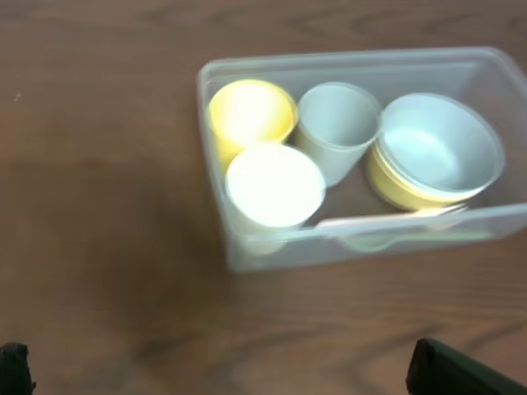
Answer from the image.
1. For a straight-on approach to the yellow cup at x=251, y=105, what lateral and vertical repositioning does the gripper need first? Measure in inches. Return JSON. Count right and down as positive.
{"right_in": 1.5, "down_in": -0.1}
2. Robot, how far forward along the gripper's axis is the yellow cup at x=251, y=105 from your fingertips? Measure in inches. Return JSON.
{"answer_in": 12.7}
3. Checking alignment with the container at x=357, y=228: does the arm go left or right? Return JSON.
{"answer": "right"}
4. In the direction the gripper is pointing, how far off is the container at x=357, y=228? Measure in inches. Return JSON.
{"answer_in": 7.6}
